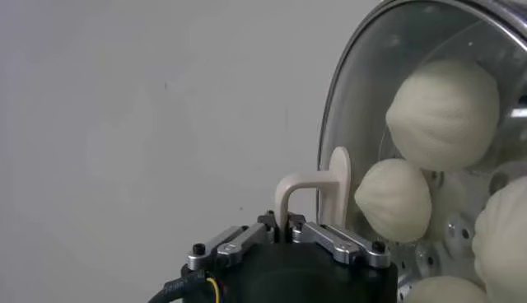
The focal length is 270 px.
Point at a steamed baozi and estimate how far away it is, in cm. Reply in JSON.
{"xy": [392, 195], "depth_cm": 23.3}
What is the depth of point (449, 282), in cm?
18.4
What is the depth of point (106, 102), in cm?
47.7
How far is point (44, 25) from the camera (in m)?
0.456
